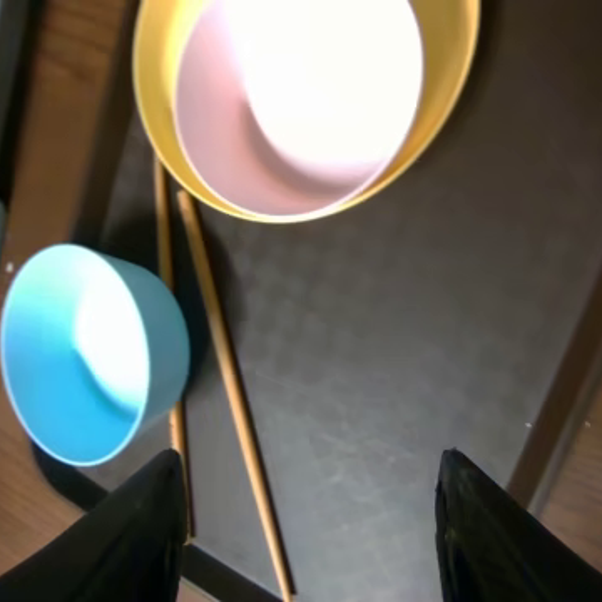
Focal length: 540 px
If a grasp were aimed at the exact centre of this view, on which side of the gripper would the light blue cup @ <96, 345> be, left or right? left
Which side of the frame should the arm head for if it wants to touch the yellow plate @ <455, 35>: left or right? right
